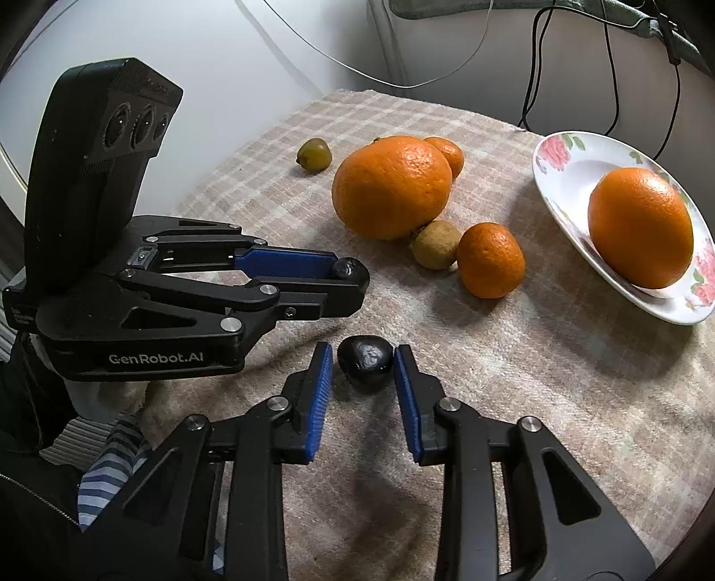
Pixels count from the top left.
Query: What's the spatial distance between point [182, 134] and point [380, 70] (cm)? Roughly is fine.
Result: 38
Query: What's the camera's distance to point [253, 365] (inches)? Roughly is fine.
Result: 6
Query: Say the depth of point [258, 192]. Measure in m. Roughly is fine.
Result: 0.25
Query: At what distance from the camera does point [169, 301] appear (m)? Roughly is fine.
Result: 0.08
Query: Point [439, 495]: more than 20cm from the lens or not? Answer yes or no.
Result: no
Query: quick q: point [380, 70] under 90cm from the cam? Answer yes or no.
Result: yes
